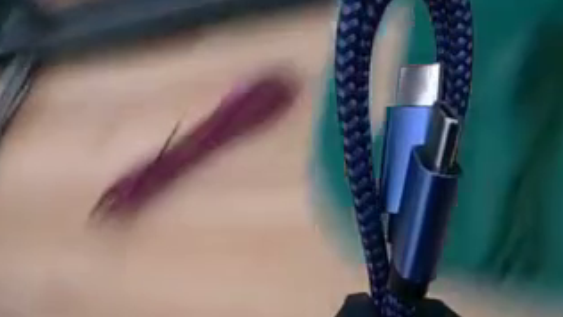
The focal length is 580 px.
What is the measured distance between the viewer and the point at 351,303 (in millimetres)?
98

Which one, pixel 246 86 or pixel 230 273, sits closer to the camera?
pixel 230 273

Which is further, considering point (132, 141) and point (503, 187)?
point (132, 141)

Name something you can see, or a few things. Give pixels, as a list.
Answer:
- blue cable (401, 161)

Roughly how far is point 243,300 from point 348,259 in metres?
0.071

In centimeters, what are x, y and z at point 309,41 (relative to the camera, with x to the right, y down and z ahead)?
(2.0, -7.9, 40.4)

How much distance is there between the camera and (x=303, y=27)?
41.3cm

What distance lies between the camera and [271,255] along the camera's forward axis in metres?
0.343

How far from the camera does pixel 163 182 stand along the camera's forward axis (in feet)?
1.376

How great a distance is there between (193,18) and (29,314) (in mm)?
258

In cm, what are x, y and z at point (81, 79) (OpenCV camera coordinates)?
(-17.7, -6.9, 54.6)

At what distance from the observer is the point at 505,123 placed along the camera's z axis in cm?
29.2

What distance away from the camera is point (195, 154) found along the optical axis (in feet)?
1.344

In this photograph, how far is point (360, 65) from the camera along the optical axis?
92mm

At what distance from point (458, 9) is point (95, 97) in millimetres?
469

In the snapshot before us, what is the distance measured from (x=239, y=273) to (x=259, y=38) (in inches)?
7.02

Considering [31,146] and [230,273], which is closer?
[230,273]

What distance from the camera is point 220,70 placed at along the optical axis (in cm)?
44.4
